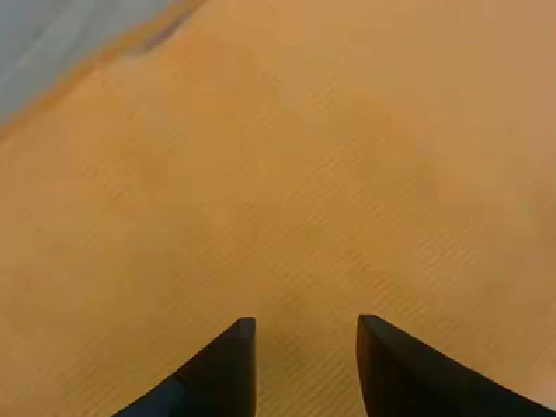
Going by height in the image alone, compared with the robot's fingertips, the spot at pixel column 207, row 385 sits lower.
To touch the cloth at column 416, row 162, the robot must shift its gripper 4 cm right, 4 cm up and 4 cm forward.
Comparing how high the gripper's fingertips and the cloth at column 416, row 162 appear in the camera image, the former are lower.
